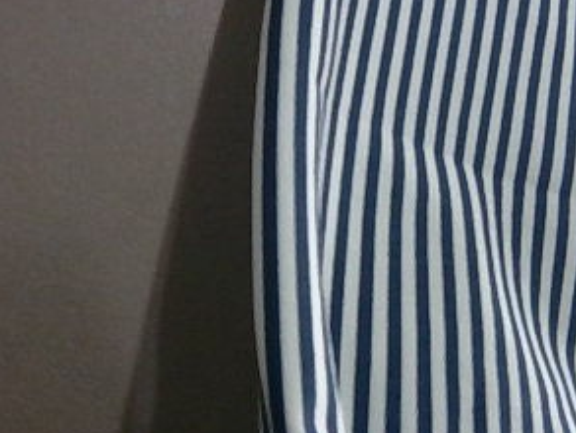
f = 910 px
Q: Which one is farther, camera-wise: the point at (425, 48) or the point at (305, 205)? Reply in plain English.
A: Between the point at (425, 48) and the point at (305, 205), the object deeper in the scene is the point at (425, 48).
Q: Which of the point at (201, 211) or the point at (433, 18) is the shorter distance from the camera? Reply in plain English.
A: Weighing the point at (201, 211) against the point at (433, 18) for camera distance, the nearer is the point at (201, 211).
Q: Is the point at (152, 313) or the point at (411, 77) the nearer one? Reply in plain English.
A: Checking the point at (152, 313) against the point at (411, 77), the one with less depth is the point at (152, 313).
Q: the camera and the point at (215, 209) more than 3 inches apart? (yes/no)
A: yes
